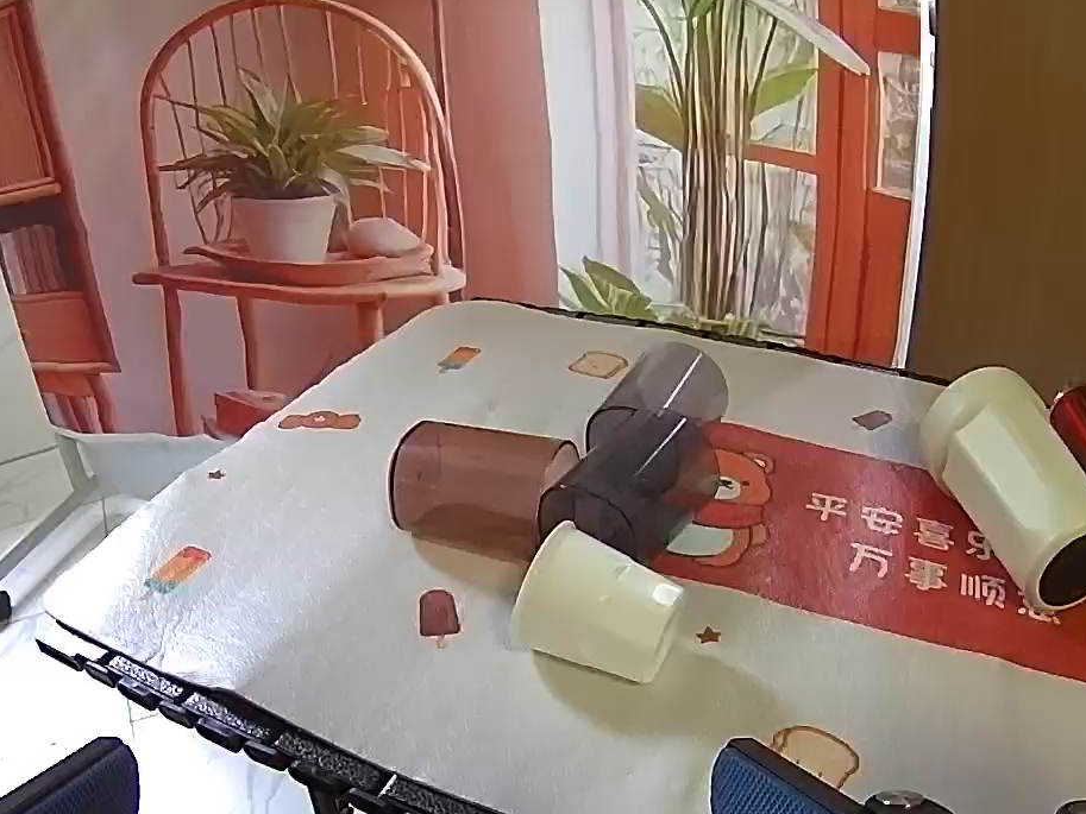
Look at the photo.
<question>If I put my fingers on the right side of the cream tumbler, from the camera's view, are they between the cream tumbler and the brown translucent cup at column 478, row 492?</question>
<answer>no</answer>
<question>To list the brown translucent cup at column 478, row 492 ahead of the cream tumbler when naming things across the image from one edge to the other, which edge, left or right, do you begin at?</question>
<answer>left</answer>
